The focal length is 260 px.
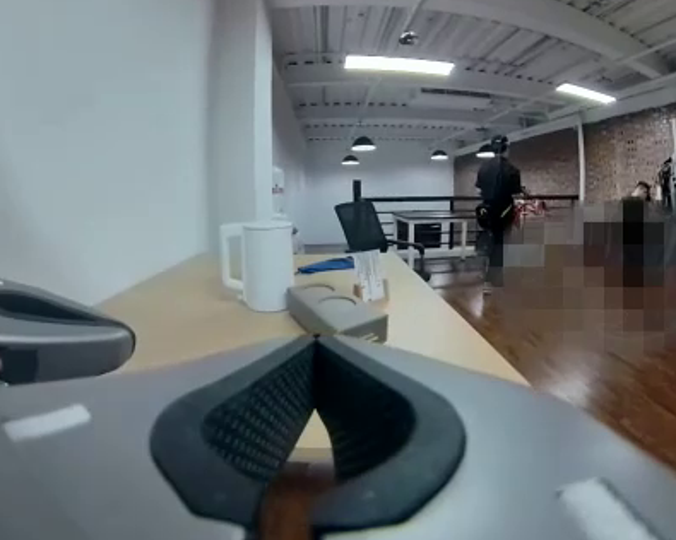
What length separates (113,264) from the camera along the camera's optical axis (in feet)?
2.14

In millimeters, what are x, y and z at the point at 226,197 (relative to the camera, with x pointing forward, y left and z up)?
(1412, 668, 418)

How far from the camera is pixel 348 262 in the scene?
1079mm

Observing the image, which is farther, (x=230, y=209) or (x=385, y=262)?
(x=230, y=209)

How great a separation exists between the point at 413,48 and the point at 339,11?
1.25m

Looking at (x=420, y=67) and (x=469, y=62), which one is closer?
(x=420, y=67)

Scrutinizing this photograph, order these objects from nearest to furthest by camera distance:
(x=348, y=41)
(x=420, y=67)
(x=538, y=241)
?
1. (x=420, y=67)
2. (x=348, y=41)
3. (x=538, y=241)

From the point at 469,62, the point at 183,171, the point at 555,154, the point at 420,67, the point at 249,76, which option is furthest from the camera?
the point at 555,154

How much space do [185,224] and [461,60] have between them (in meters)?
4.09

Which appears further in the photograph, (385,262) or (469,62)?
(469,62)

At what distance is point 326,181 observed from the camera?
472.3 cm

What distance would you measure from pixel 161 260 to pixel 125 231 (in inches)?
9.72

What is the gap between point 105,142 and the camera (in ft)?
1.74

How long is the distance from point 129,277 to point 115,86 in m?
0.64

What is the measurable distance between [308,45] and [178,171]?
281.0 cm

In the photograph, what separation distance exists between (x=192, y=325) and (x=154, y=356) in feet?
0.46

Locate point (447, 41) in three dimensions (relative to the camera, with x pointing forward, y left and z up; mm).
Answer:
(2314, -1463, 2762)

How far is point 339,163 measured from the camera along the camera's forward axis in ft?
15.25

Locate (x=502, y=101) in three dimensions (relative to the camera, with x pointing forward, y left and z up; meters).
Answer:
(3.724, -3.172, 2.962)

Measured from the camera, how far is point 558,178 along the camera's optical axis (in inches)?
153.95

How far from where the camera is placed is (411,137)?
4590 millimetres

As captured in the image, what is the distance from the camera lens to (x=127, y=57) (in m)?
0.50

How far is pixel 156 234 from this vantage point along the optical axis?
879 mm
